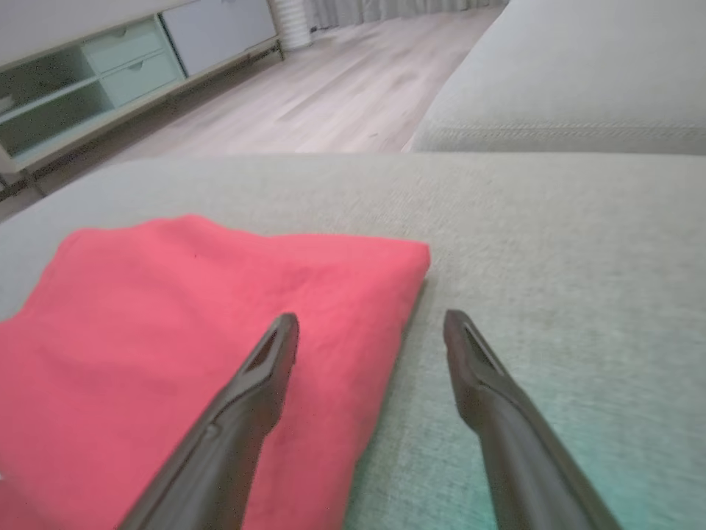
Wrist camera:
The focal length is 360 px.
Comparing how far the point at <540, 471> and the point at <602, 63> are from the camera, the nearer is the point at <540, 471>.
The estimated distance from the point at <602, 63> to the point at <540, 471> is 51.8cm.
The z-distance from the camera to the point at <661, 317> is 13.0cm.
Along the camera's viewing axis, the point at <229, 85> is 252.6cm out.
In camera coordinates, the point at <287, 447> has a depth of 9.9cm.
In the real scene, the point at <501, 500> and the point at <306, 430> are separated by 5.6cm, point to point.
